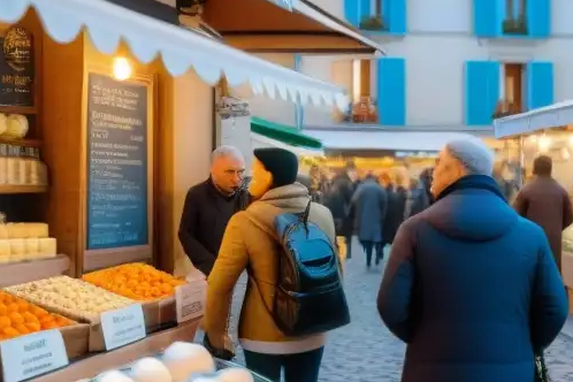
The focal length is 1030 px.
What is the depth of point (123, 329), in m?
4.922
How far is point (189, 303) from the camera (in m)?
5.730
